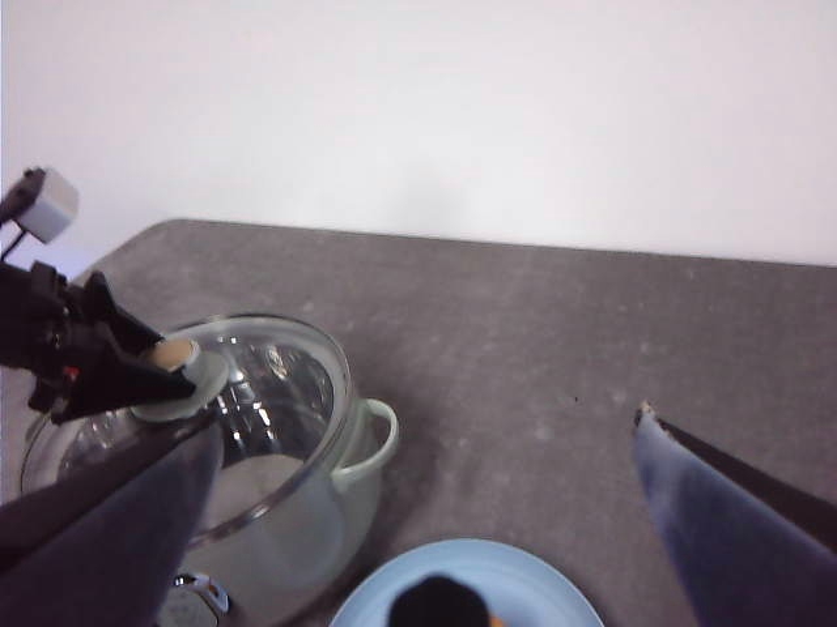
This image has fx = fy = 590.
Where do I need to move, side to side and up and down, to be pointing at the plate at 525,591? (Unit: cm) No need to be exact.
Right by 7 centimeters, down by 28 centimeters
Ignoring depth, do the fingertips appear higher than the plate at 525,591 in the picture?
Yes
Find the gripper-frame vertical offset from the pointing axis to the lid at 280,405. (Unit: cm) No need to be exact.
Down by 21 centimeters
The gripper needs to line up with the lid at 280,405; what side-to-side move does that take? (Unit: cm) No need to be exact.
Left by 14 centimeters
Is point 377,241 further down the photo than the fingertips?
No
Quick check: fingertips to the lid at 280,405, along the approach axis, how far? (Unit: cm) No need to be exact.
36 centimeters
